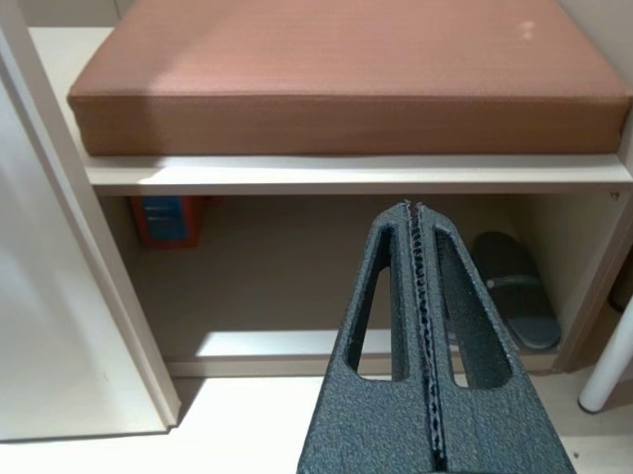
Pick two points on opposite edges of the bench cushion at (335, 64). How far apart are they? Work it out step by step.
True size ~ 66.6 cm
Edge pixels: (86, 65), (608, 63)
Size in pixels = sqrt((608 - 86)**2 + (65 - 63)**2) = 522 px
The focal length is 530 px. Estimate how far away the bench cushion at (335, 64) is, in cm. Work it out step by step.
Depth = focal length * true size / size in pixels = 530 * 66.6 / 522 = 67.6 cm
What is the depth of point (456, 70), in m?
0.663
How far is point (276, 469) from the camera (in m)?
0.815
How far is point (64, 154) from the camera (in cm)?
52.5
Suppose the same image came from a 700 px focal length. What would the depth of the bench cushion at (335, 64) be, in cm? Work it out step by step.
Depth = focal length * true size / size in pixels = 700 * 66.6 / 522 = 89.3 cm
